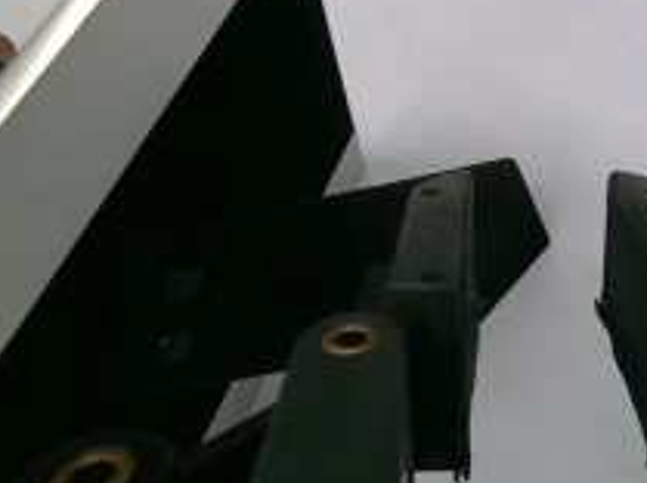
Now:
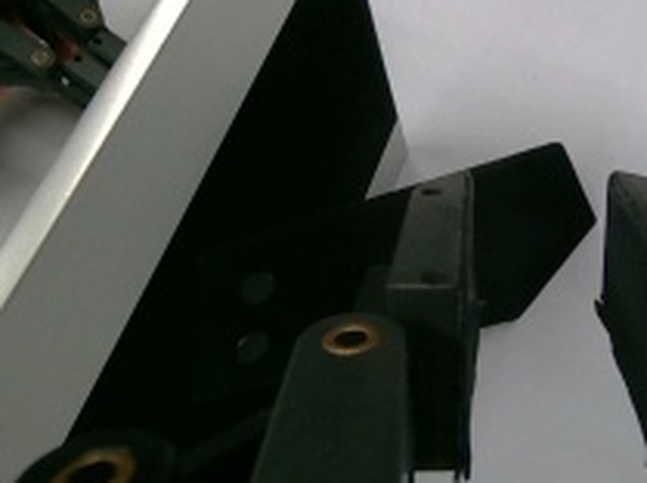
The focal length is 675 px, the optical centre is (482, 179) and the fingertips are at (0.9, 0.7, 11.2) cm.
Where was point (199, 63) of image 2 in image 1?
[130, 40]
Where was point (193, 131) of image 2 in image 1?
[119, 113]
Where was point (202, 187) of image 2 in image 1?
[124, 176]
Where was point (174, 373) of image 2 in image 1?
[87, 369]
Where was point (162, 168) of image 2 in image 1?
[81, 147]
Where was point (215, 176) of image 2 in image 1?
[142, 163]
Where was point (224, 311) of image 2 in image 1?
[144, 308]
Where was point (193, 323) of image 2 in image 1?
[111, 317]
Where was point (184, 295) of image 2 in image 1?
[101, 286]
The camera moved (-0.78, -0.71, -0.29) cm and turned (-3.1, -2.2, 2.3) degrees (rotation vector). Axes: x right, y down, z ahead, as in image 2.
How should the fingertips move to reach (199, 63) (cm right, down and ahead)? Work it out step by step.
Same point in image 1: (130, 40)
Lens distortion: small
Without the rotation = (130, 40) rotated by (3.1, 2.2, -2.3) degrees = (152, 18)
Disparity in x = 152 - 199 = -47 px
Pixels from centre = 152 - 482 = -330 px
Depth = (focal length * move right - pixels from centre * move ahead) / disparity = (675 * (-0.78) - (-330) * (-0.29)) / (-47) = (-526.5 - 95.7) / (-47) = -622.2 / (-47) = 13.2 cm
Right of the camera = (x - centre x) * depth / focal length = (199 - 482) * 13.2 / 675 = -5.5 cm
Down from the camera = (y - centre y) * depth / focal length = (63 - 179) * 13.2 / 675 = -2.3 cm
Offset = (right, down, depth) - fingertips = (-5.5, -2.3, 13.2) - (0.9, 0.7, 11.2) = (-6.4, -3.0, 2.0) cm
Would the fingertips close on that exact spot? no
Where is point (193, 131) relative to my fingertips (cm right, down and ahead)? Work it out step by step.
Same point in image 1: (119, 113)
Lens distortion: small
Without the rotation = (119, 113) rotated by (3.1, 2.2, -2.3) degrees = (147, 92)
Disparity in x = 147 - 193 = -46 px
Pixels from centre = 147 - 482 = -335 px
Depth = (focal length * move right - pixels from centre * move ahead) / disparity = (675 * (-0.78) - (-335) * (-0.29)) / (-46) = (-526.5 - 97.15) / (-46) = -623.65 / (-46) = 13.6 cm
Right of the camera = (x - centre x) * depth / focal length = (193 - 482) * 13.6 / 675 = -5.8 cm
Down from the camera = (y - centre y) * depth / focal length = (131 - 179) * 13.6 / 675 = -1.0 cm
Offset = (right, down, depth) - fingertips = (-5.8, -1.0, 13.6) - (0.9, 0.7, 11.2) = (-6.7, -1.7, 2.4) cm
Would the fingertips close on that exact spot? no
